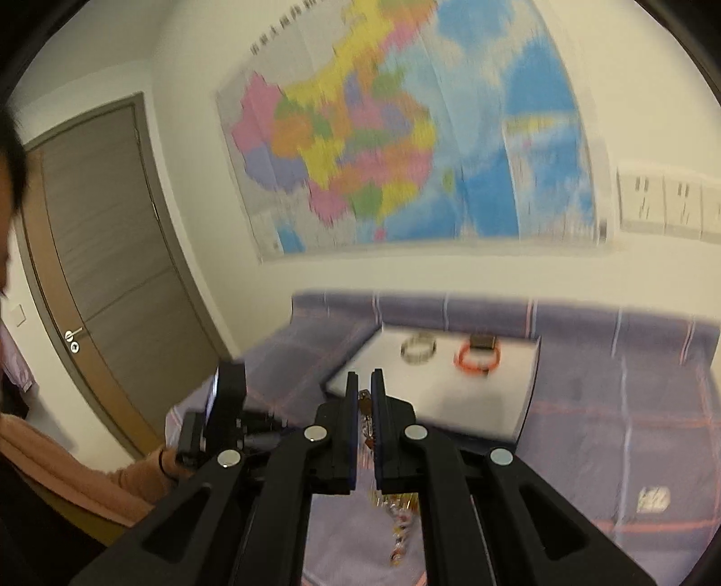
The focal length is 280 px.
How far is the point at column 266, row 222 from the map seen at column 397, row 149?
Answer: Just about 48.4 cm.
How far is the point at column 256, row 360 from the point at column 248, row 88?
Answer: Just about 73.1 cm.
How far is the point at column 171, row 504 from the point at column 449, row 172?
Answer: Just about 48.8 cm.
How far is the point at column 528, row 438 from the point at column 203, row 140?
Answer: Just about 123.9 cm.
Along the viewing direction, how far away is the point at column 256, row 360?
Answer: The depth is 58.6 cm.
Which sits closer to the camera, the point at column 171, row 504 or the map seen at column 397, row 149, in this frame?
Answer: The nearer one is the point at column 171, row 504.
